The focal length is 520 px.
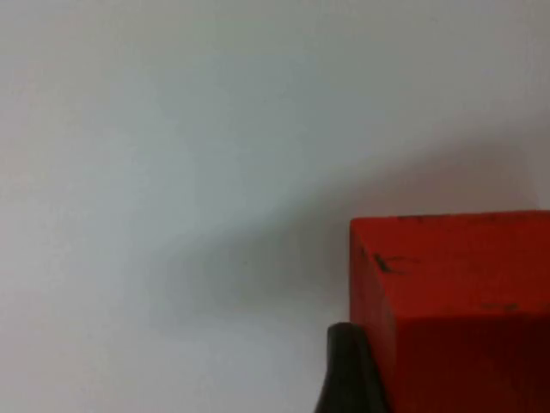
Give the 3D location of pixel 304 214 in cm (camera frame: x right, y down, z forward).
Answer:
(0.7, -0.2, 12.8)

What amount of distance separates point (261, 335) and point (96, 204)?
0.05 meters

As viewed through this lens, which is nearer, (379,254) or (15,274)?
(379,254)

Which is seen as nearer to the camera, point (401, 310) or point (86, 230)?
point (401, 310)

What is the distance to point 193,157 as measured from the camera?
12.2 cm

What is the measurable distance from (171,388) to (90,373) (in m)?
0.02

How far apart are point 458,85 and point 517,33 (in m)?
0.02

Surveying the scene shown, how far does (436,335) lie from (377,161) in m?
0.06

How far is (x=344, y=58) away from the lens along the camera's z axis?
0.12 meters

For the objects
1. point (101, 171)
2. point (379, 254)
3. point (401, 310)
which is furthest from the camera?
point (101, 171)

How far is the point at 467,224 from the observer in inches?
4.76

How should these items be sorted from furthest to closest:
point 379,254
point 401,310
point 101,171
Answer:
point 101,171
point 379,254
point 401,310

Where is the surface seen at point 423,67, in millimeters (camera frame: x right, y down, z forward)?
(34, -35, 119)

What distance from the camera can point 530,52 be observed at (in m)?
0.12

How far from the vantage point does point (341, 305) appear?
137mm

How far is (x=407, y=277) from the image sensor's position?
0.09m

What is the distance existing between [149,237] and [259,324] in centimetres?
3.7

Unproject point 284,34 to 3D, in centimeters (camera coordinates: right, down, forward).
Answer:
(0.2, -4.1, 11.5)

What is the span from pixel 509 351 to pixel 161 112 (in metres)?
0.09

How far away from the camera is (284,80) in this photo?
0.12 m

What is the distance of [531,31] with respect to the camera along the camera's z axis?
0.12 metres

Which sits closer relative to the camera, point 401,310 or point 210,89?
point 401,310

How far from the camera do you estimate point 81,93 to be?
11.6 cm
